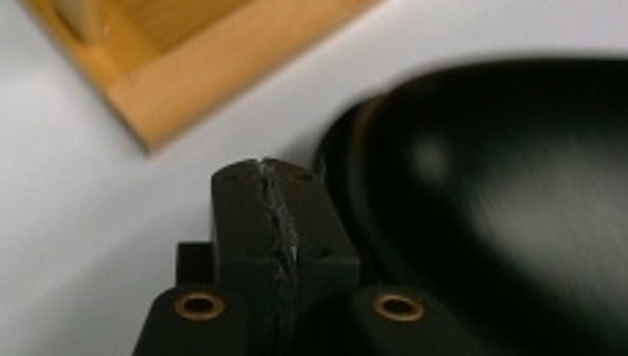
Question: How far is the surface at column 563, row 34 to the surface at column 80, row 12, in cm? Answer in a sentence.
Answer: The segment joining the surface at column 563, row 34 and the surface at column 80, row 12 has a length of 14.7 cm.

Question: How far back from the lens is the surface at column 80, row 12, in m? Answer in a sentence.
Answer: From where the picture was taken, the surface at column 80, row 12 is about 0.151 m away.

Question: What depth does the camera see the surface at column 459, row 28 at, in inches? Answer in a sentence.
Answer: In this image, the depth of the surface at column 459, row 28 is roughly 7.7 in.

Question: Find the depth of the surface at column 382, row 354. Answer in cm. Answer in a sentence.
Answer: The depth of the surface at column 382, row 354 is 6.6 cm.

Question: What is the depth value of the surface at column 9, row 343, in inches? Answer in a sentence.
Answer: The camera sees the surface at column 9, row 343 at a depth of 5.3 in.

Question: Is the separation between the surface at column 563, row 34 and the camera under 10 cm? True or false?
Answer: false

